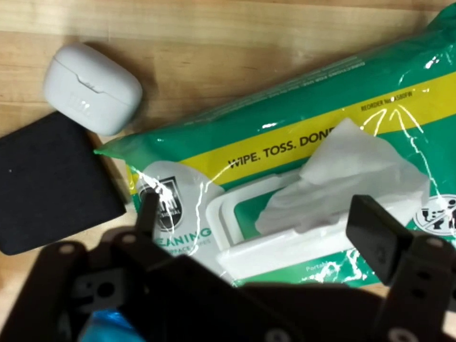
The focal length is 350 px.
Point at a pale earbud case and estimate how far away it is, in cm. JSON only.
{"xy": [92, 88], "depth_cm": 22.4}
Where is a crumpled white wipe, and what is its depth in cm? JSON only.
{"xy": [329, 190], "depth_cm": 18.3}
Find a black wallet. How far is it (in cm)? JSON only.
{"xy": [39, 185], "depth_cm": 26.7}
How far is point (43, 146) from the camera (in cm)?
25.7
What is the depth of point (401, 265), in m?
0.098
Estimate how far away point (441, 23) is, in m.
0.191
